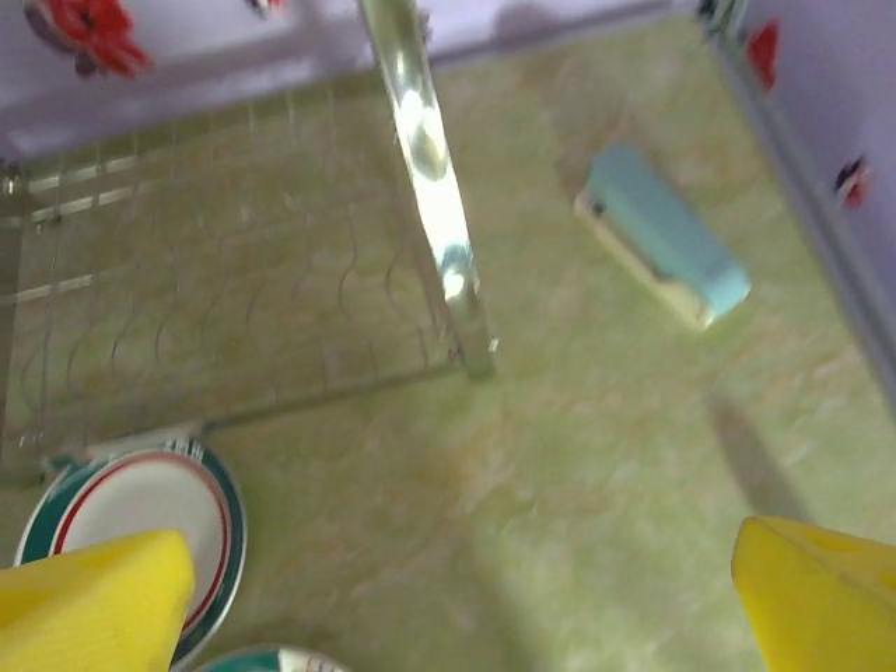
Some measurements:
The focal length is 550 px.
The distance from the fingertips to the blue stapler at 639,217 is 0.353 meters.
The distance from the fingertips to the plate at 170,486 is 0.404 meters.
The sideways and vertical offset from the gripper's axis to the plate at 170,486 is 0.221 meters to the left and 0.210 meters down.
